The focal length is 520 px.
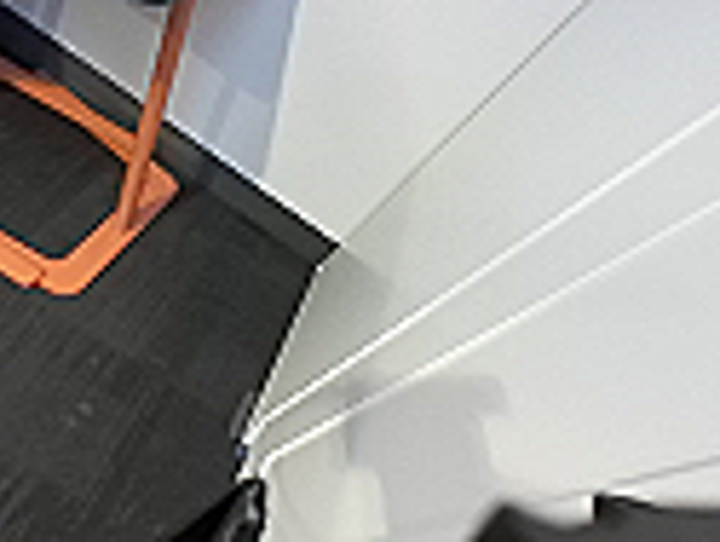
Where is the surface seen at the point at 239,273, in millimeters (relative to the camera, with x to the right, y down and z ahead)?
(-291, 7, 1226)

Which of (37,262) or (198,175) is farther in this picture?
(198,175)

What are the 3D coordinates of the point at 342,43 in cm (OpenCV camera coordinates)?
(-3.6, -45.2, 103.7)

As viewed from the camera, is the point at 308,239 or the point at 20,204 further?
the point at 308,239

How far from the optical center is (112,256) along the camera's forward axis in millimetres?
1048

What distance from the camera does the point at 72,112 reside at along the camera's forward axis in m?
1.19

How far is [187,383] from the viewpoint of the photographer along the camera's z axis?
39.39 inches

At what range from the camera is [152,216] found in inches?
45.68

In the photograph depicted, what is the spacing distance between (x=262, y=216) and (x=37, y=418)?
699mm

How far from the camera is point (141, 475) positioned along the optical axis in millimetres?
858

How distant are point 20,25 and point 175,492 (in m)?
1.09

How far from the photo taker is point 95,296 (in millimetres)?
977

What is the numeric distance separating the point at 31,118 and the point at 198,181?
0.39m

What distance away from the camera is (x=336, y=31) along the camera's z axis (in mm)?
1026

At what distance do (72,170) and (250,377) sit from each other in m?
0.61

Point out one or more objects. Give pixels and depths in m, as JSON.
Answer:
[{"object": "dark floor", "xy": [25, 412], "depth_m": 0.800}]

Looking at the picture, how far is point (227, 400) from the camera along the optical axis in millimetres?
1034
